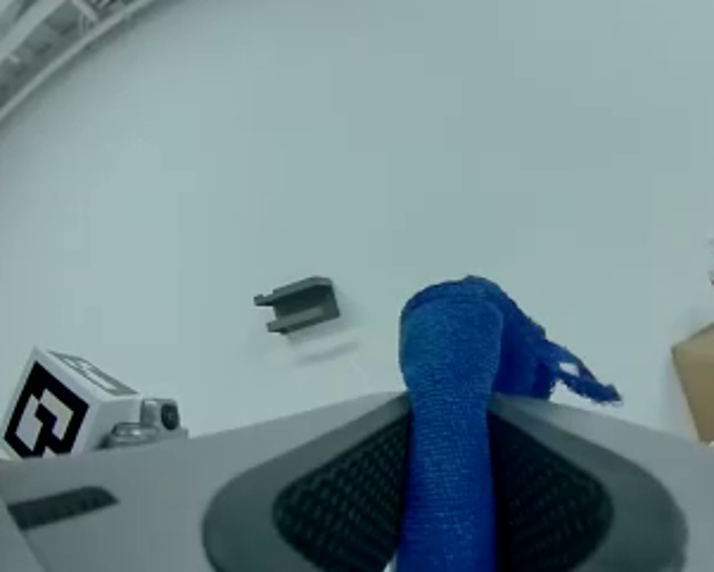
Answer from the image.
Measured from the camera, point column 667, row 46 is 66 cm away.
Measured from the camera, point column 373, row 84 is 95 cm away.
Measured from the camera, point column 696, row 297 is 63 cm away.
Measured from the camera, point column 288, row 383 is 96 cm away.
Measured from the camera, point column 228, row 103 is 111 cm away.
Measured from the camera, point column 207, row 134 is 112 cm away.
